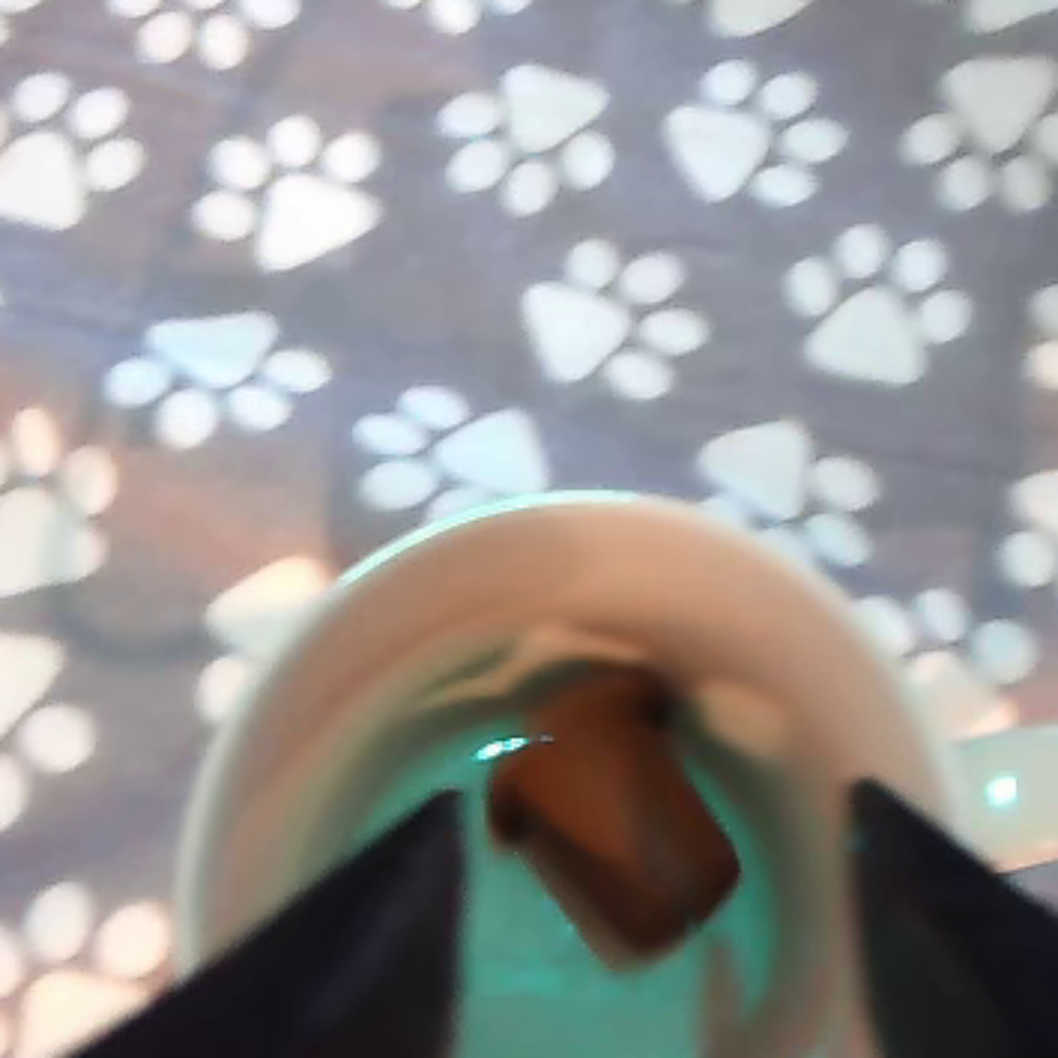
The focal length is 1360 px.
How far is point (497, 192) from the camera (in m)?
0.25
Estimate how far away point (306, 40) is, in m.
0.26
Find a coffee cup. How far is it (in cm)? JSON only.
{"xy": [321, 697], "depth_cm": 15.9}
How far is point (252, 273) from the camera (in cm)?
24.4
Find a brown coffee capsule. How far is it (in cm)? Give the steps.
Location: (614, 805)
Edge pixels: (530, 709), (716, 907)
Size in pixels = sqrt((716 - 530)^2 + (907 - 709)^2) = 272 px
Real size ≈ 4.0 cm
Depth = focal length * real size / size in pixels = 1360 * 4.0 / 272 = 20.0 cm
